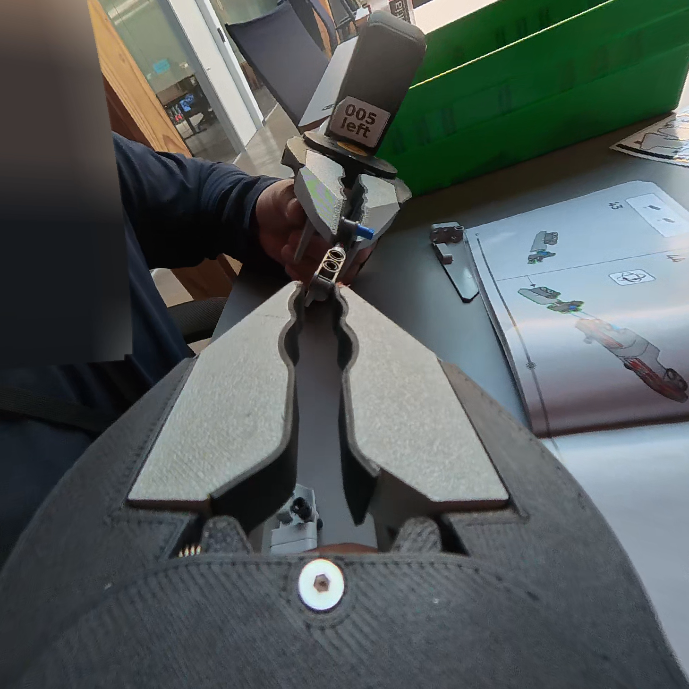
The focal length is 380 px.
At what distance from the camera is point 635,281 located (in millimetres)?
213

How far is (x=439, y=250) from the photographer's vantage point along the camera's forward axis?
0.306 m

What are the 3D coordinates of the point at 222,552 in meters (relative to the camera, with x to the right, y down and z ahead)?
(-0.018, 0.031, 0.057)

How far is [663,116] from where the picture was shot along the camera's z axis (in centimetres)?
33.2

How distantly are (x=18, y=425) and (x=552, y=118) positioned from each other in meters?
0.475

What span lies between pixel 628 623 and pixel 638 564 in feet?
0.379

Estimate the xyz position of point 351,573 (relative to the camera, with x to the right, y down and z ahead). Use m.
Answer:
(0.001, 0.030, 0.053)

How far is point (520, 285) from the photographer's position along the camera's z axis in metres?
0.242

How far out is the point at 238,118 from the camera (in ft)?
14.384

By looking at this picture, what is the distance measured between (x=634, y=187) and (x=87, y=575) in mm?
369

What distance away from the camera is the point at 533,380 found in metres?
0.185

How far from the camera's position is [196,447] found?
0.072m

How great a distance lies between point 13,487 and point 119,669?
0.864 feet

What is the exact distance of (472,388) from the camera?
9.0cm

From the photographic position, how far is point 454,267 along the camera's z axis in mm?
291

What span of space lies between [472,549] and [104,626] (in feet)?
0.165

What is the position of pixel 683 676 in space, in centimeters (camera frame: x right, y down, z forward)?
(4.0, 3.9, 5.1)
